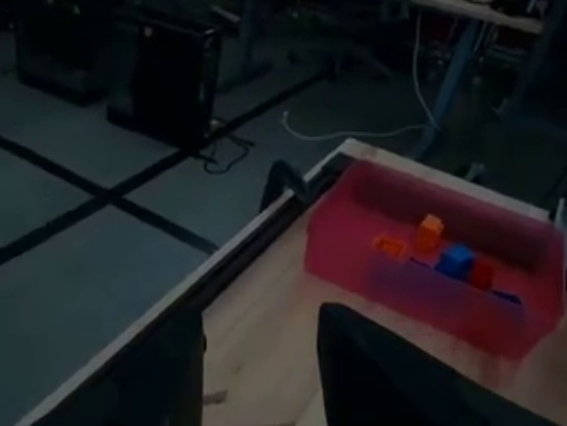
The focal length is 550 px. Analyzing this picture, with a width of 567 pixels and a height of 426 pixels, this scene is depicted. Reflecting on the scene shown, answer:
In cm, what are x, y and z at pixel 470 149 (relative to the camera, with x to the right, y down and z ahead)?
(97.8, -33.1, 308.0)

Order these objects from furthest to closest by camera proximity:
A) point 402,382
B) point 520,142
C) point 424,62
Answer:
point 424,62, point 520,142, point 402,382

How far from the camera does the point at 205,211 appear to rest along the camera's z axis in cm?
222.0

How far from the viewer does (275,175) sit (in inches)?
29.26

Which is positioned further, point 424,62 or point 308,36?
point 308,36

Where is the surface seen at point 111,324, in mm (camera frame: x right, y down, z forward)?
(-514, 332, 1597)

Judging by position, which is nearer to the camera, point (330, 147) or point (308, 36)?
point (330, 147)

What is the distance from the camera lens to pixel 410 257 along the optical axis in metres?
0.68

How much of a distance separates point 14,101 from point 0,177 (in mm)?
741

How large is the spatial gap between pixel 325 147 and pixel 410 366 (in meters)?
2.88

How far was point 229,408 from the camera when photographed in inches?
16.86

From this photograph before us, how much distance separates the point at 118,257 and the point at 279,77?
2.14 meters

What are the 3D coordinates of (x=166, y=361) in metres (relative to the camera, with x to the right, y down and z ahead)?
(-0.016, 0.021, 0.075)

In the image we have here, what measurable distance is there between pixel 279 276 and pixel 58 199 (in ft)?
5.67

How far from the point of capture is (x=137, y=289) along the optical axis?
1.75m

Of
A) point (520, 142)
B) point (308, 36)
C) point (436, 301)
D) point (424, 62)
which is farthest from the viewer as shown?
point (308, 36)

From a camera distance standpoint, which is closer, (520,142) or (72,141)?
(72,141)

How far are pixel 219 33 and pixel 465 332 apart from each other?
7.073ft

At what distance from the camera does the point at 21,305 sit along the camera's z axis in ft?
5.21

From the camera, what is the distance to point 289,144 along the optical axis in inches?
114.00

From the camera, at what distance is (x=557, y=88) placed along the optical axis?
2.74 meters

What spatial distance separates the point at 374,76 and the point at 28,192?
2.71m

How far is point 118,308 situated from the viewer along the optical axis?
1659 millimetres
